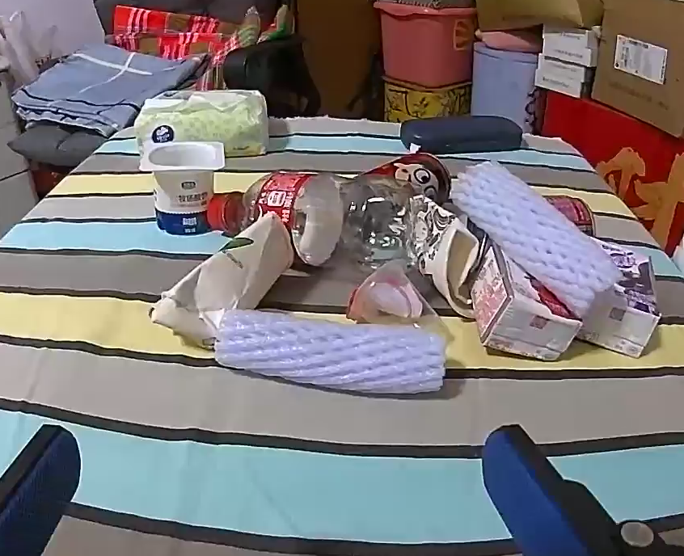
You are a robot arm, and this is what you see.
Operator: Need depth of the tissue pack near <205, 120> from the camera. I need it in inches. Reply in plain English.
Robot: Close to 18.4 in.
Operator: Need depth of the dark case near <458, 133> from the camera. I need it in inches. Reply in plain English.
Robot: Close to 20.4 in.
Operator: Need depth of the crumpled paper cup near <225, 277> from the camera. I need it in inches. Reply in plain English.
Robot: Close to 10.2 in.
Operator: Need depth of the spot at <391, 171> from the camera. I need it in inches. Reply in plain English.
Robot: Close to 14.0 in.
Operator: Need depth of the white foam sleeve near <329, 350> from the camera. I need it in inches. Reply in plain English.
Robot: Close to 9.3 in.
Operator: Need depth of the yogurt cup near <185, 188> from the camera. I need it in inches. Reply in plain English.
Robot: Close to 13.6 in.
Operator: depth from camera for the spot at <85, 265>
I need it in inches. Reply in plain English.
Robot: About 13.0 in.
